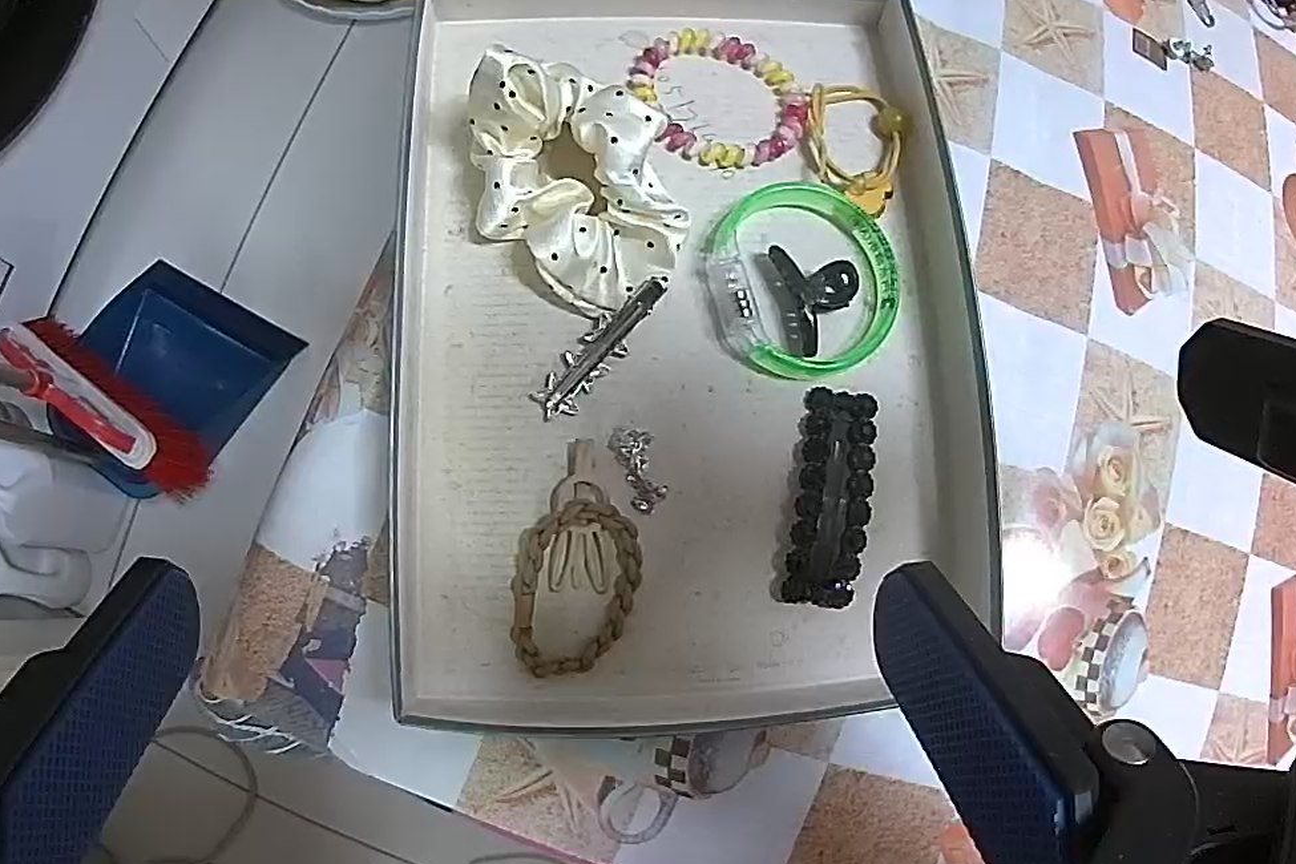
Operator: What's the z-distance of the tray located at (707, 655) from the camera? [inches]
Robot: 10.9 in.
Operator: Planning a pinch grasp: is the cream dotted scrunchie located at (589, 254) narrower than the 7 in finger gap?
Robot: Yes.
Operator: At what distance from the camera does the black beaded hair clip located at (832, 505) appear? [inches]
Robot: 11.1 in.
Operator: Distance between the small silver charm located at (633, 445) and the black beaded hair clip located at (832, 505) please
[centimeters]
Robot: 7.7 cm.
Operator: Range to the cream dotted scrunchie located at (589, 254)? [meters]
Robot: 0.295 m.
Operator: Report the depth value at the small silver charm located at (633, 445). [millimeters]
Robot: 295 mm.
